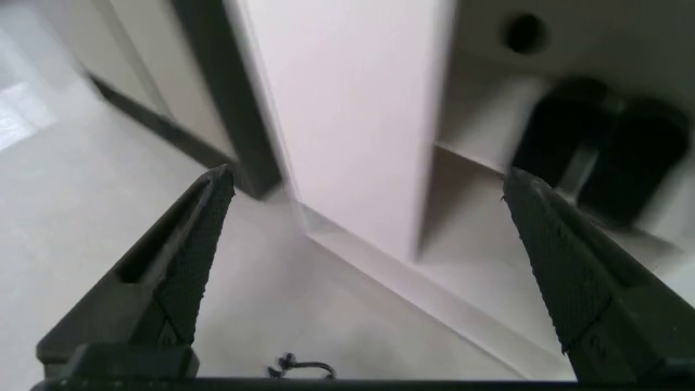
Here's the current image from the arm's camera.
Please report the distance between the lens and pixel <543, 37>. Measure in inches. Roughly is fine. Tell me briefly.
Close to 17 inches.

8 inches: is pixel <496, 61> farther than that from the camera?
yes

I'm trying to figure out if pixel <621, 20> or pixel <496, 214> is closer to the camera. Which? Tell me briefly.
I'd say pixel <621, 20>.

Of the two, pixel <644, 38> and pixel <481, 72>, which is closest to the camera? Tell me briefly.
That would be pixel <644, 38>.

